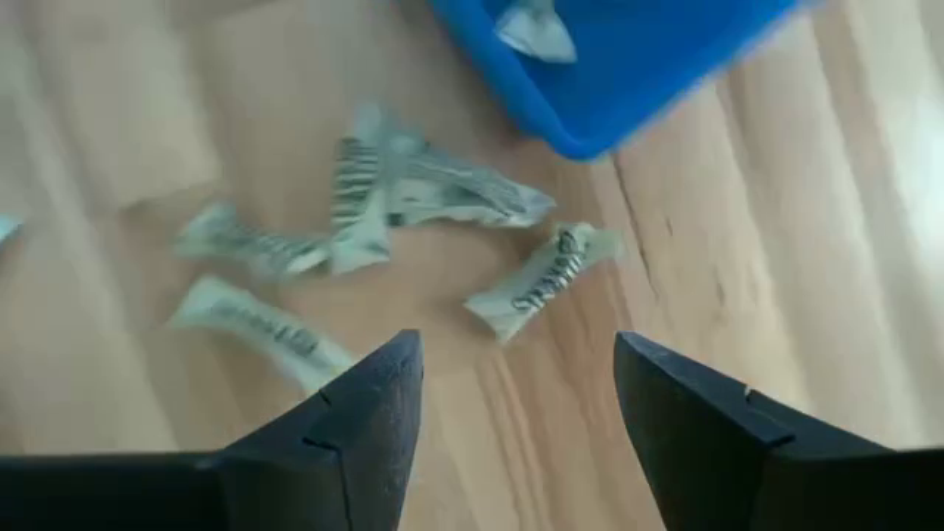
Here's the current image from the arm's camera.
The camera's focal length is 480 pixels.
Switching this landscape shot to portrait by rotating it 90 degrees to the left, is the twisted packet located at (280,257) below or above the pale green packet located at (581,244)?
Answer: Below
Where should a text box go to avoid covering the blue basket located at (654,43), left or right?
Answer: Left
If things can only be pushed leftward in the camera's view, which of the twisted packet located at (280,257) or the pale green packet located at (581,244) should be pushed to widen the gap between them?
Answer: The twisted packet
